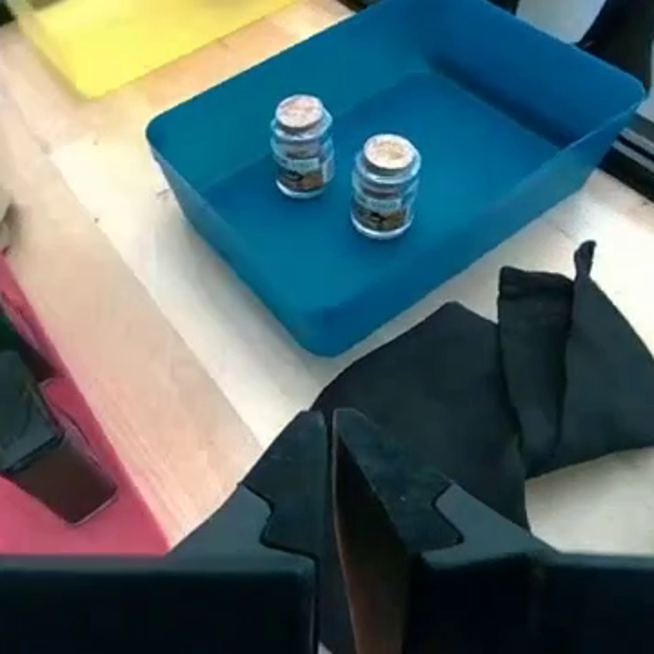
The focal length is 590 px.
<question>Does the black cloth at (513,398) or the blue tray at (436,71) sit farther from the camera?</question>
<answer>the blue tray</answer>
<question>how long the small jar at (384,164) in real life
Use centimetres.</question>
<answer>6.3 cm</answer>
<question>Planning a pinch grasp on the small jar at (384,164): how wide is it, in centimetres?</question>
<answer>3.8 cm</answer>
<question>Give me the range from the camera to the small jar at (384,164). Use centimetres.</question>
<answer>33.7 cm</answer>
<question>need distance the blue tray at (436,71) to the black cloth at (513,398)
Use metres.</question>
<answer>0.314 m</answer>
